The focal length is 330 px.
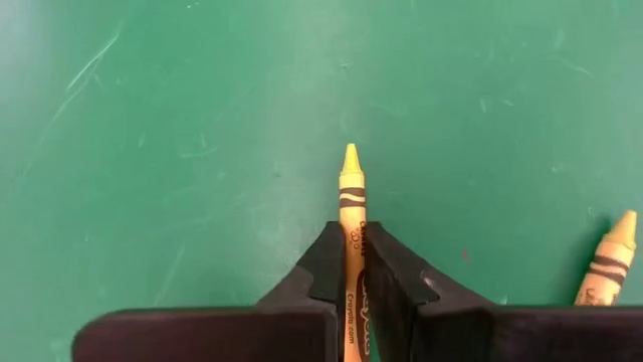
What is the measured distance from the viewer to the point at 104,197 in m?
0.104

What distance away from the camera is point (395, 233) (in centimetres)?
9.9

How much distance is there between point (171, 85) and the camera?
106 mm

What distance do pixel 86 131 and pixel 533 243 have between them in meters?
0.145

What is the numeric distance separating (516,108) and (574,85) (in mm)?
19

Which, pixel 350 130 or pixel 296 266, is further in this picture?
pixel 350 130

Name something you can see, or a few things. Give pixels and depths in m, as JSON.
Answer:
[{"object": "yellow-orange wax crayon", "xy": [351, 215], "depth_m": 0.098}]

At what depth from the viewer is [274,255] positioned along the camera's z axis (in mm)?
99

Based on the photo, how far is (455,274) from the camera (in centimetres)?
9.7

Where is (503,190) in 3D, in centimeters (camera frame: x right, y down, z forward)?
(5.4, 0.2, 9.7)

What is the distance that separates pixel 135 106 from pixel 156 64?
0.015 meters

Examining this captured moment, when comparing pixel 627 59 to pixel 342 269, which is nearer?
pixel 342 269

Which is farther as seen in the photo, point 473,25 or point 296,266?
point 473,25

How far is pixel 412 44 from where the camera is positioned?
0.336 ft

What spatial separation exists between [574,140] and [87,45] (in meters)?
0.160

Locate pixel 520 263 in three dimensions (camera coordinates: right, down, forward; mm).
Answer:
(58, 23, 95)

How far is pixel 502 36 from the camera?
0.331 ft

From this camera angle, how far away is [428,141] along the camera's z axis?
0.100 meters
